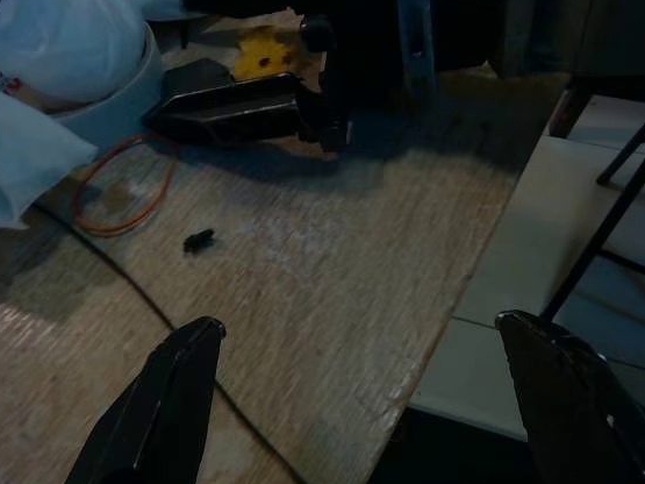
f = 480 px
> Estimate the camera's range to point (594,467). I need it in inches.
around 2.8 in
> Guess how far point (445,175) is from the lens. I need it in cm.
around 19.2 cm
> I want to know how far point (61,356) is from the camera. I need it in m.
around 0.150 m
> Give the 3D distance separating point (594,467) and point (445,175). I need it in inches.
around 5.3 in
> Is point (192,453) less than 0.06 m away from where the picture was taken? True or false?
false
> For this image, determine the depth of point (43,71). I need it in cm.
around 18.6 cm
